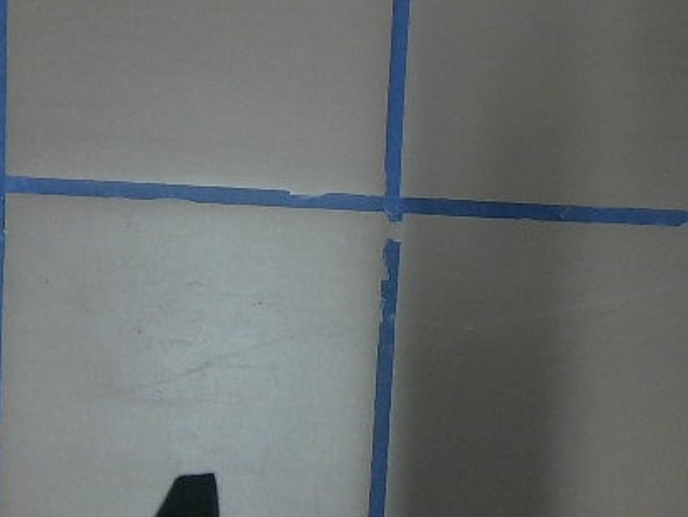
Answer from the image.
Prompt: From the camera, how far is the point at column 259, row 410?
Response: 49.7 cm.

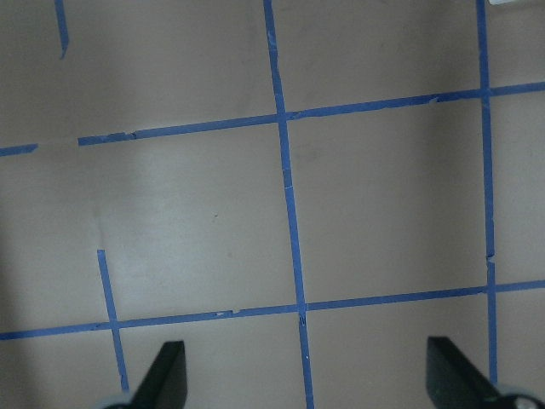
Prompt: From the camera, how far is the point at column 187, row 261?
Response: 50.3 cm.

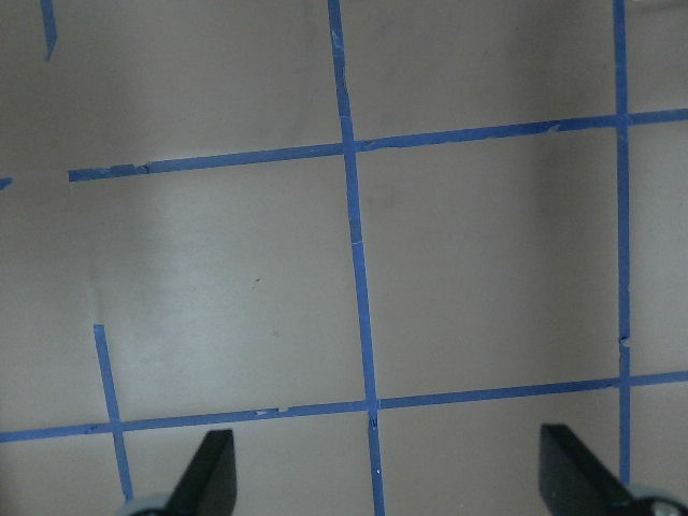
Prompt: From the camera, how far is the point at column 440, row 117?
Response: 43.4 cm.

